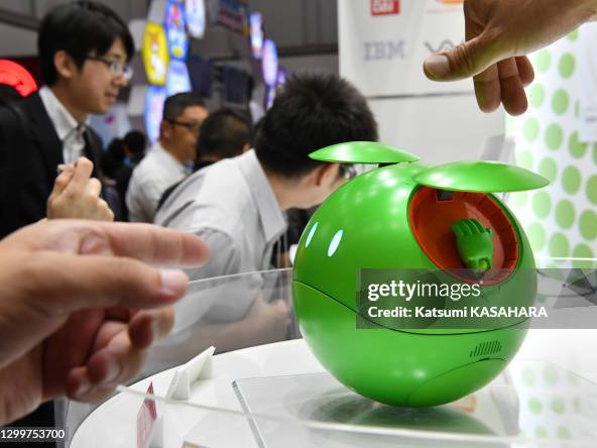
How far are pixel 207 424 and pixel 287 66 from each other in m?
9.20

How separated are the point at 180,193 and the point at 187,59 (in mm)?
4506

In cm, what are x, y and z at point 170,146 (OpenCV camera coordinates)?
(-61, -37, 330)

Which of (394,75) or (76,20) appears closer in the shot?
(76,20)

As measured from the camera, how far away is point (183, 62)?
5.71m

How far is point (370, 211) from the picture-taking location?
2.20ft

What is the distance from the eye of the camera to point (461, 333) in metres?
0.63

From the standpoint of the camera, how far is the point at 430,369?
65 cm

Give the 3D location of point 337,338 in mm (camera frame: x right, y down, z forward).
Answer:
(38, 111, 668)

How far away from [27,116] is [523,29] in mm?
1179

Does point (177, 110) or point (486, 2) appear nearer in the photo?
point (486, 2)

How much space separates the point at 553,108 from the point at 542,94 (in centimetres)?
10

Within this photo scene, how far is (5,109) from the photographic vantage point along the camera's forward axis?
1546 millimetres

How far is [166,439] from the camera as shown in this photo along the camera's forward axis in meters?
0.61

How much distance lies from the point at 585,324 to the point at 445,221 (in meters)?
0.47

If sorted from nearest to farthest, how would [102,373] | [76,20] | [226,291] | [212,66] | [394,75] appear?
1. [102,373]
2. [226,291]
3. [76,20]
4. [394,75]
5. [212,66]

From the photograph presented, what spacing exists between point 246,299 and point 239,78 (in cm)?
656

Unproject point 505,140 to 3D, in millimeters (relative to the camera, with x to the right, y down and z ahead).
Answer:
(666, -267, 2213)

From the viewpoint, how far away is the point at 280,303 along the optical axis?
110cm

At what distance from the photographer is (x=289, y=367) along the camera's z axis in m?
0.87

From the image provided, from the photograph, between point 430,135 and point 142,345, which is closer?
point 142,345

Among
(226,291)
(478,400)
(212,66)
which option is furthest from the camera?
(212,66)

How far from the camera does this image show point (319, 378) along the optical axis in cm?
80
